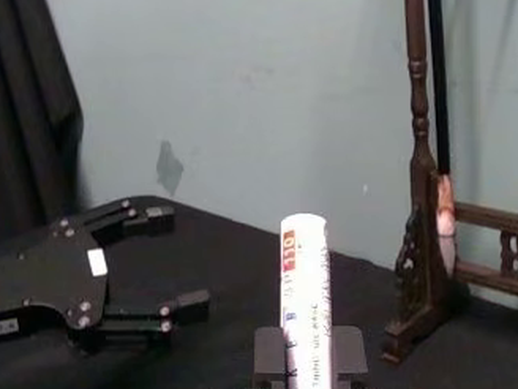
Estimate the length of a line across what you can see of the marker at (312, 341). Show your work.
Real size ≈ 1.1 cm
Edge pixels: (285, 343), (331, 341)
Apparent size = √((331 − 285)² + (343 − 341)²) = 46 px
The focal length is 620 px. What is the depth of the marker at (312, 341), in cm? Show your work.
Distance = focal length × real size / apparent size = 620 × 1.1 / 46 = 14.8 cm
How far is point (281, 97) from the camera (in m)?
0.623
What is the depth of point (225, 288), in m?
0.580
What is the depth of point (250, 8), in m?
0.618
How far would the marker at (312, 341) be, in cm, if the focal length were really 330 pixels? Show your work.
Distance = focal length × real size / apparent size = 330 × 1.1 / 46 = 7.9 cm
